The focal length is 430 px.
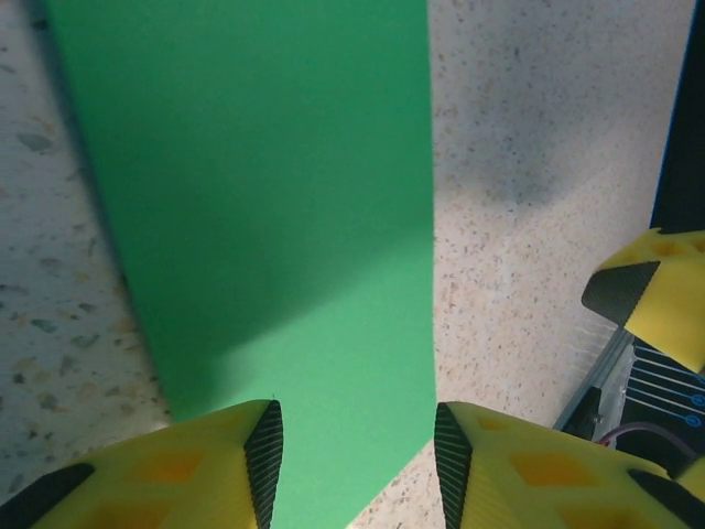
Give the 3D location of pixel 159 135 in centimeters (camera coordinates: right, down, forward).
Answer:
(-3.6, -2.4, 8.0)

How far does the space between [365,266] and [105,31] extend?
0.086 metres

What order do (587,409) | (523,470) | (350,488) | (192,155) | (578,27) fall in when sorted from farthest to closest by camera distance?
(587,409) > (578,27) > (350,488) > (192,155) > (523,470)

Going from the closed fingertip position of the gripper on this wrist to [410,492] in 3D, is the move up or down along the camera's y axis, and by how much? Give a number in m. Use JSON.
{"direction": "down", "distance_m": 0.069}

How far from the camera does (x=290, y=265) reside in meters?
0.111

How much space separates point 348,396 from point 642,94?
0.359 meters

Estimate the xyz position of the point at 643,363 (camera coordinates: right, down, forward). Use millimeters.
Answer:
(423, 144, 615)

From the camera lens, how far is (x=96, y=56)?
0.070 metres

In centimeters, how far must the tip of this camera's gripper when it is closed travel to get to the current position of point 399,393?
7.5

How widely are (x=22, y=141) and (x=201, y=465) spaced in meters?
0.057

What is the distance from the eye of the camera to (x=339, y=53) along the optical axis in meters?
0.108

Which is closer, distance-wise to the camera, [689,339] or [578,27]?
[689,339]

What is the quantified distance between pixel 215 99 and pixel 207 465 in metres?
0.068

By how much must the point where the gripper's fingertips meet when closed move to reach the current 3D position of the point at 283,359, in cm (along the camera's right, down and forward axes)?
(-2.0, -0.8, 2.3)

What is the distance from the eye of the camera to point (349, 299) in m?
0.131

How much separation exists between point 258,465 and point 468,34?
14.7 centimetres

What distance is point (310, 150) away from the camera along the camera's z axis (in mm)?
108

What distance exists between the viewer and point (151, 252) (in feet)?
0.276

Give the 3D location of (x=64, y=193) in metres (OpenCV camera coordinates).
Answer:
(-0.049, -0.012, 0.072)

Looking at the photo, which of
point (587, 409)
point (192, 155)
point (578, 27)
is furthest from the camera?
point (587, 409)

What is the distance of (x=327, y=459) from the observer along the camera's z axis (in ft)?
0.459

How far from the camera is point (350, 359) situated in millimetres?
138

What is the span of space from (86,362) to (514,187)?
185 millimetres

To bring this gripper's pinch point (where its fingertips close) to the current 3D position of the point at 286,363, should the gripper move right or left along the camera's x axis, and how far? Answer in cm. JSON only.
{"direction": "left", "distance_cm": 1.9}

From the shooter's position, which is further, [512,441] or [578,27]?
[578,27]

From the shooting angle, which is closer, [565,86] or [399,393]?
[399,393]

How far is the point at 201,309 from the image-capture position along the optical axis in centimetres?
9.5
